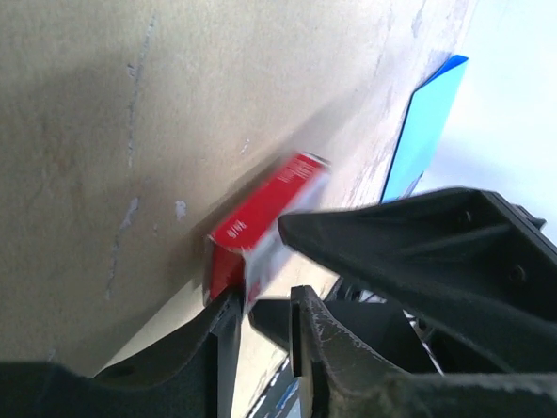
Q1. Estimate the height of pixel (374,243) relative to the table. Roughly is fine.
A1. It's 2 inches up.

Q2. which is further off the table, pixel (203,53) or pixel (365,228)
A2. Pixel (365,228) is higher.

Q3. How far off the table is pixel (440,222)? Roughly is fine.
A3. Its height is 3 inches.

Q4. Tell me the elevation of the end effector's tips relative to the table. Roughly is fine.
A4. The tips are 1 inch up.

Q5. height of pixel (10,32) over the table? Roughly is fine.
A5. Its height is 0 inches.

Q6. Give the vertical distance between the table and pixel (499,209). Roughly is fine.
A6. It's 4 inches up.

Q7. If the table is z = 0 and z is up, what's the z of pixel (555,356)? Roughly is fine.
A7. Its height is 4 inches.

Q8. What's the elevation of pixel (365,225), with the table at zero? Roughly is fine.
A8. Its height is 2 inches.

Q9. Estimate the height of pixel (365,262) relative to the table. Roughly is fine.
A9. Its height is 2 inches.

